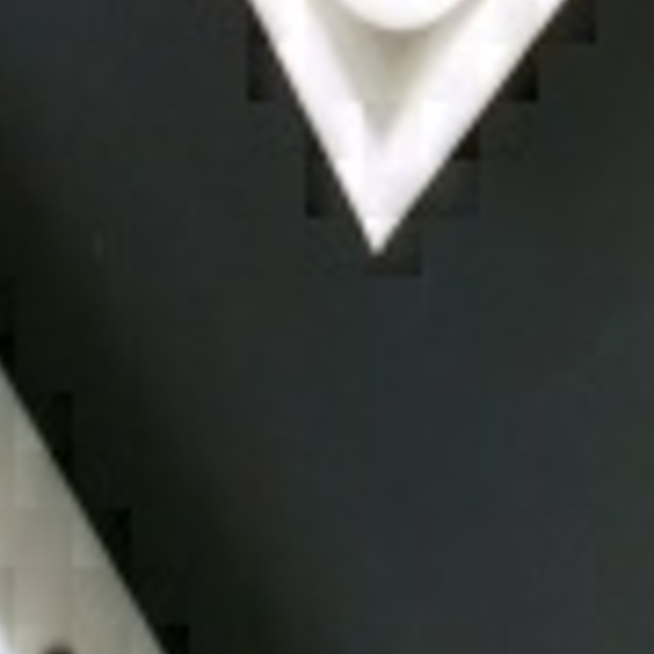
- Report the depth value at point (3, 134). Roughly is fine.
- 20 cm
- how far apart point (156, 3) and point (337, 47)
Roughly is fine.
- 4 cm
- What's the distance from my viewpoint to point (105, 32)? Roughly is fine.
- 19 cm
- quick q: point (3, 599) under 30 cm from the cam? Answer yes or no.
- yes
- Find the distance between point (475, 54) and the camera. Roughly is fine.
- 16 cm
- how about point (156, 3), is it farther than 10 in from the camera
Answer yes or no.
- no
